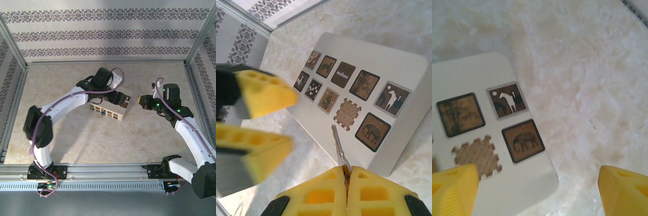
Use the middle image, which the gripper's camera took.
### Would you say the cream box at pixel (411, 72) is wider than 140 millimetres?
Yep.

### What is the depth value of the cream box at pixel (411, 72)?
215 millimetres.

